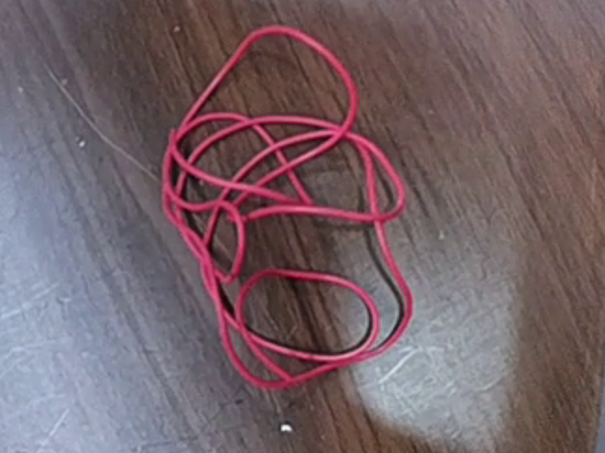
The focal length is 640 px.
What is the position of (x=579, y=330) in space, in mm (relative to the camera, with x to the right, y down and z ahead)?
(88, 33, 188)

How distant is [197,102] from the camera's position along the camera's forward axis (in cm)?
20.7

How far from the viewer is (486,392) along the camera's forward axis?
0.19m

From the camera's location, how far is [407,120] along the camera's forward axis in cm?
20.3

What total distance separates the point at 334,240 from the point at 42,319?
0.329 ft

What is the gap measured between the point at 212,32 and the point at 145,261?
0.270 ft

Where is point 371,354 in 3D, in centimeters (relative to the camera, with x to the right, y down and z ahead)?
(2.1, 3.9, 19.1)

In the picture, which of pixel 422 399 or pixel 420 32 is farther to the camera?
pixel 420 32

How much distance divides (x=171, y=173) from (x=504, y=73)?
117 mm

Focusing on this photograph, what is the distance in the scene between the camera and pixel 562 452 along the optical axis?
182mm

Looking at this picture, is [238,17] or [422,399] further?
[238,17]

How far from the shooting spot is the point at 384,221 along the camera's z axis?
19.8 centimetres

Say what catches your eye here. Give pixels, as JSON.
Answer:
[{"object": "red cable", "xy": [281, 208]}]

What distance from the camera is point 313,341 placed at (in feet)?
0.63

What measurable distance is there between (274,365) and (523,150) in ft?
0.34

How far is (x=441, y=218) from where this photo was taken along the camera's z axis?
197mm

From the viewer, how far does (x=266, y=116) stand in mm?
203
